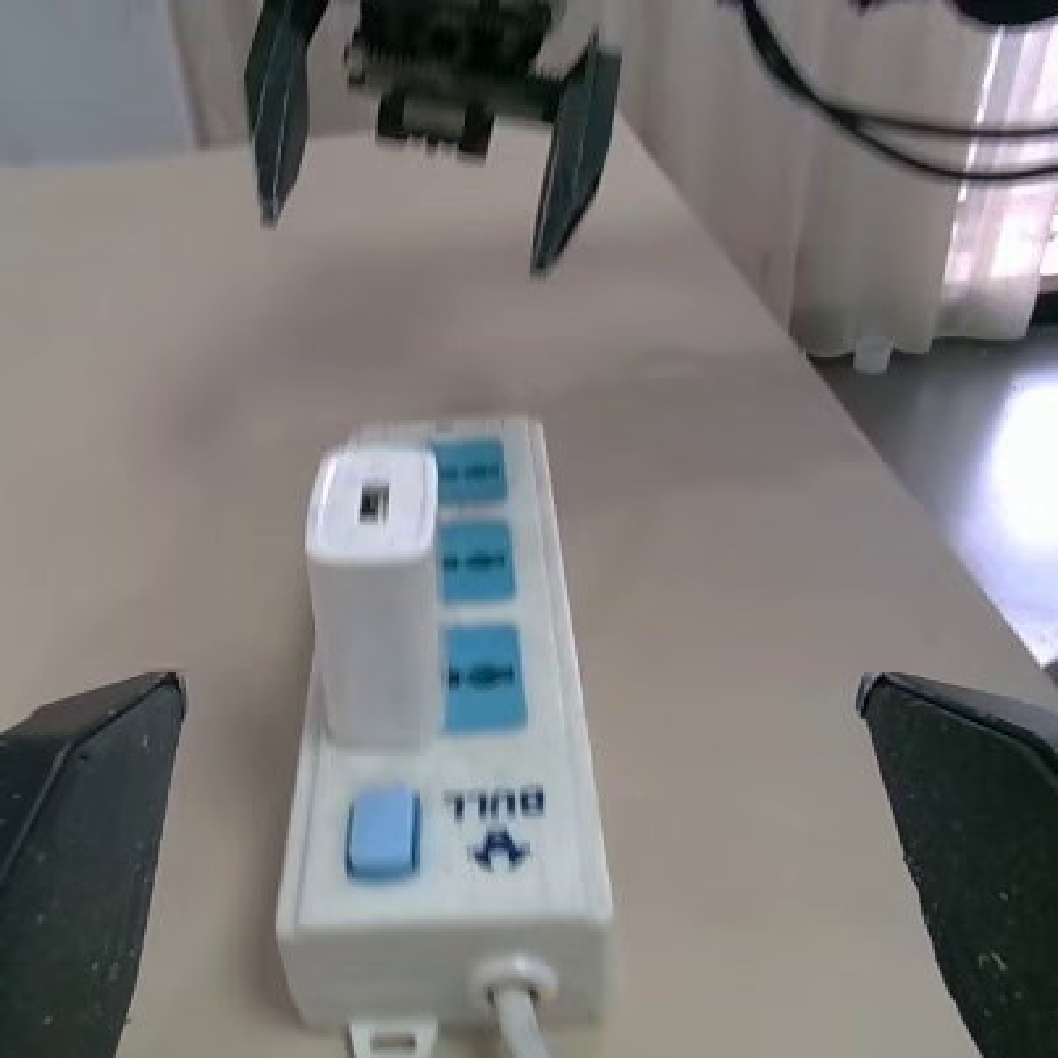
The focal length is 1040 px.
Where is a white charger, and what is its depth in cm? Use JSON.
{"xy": [371, 592], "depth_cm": 18.2}
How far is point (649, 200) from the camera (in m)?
0.524
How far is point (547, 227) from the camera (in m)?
0.254
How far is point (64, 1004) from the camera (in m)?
0.072
